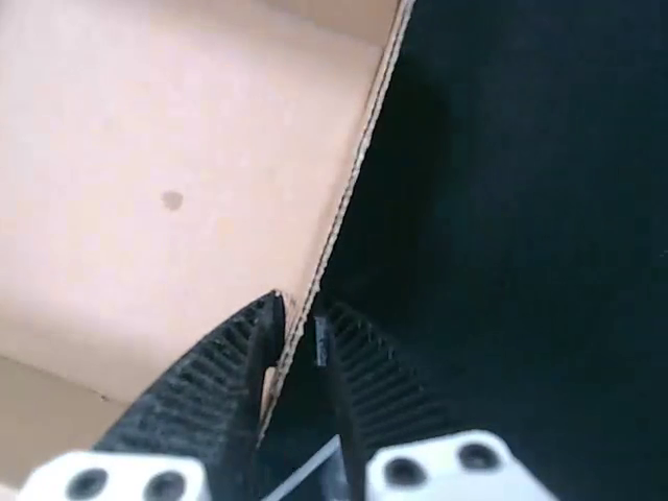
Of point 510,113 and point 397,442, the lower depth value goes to point 397,442.
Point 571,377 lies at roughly 17.2 cm from the camera.
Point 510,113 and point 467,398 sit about 10.4 cm from each other.
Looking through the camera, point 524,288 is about 17.1 cm away.
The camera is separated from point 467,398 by 17.1 cm.
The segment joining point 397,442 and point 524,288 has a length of 10.5 cm.
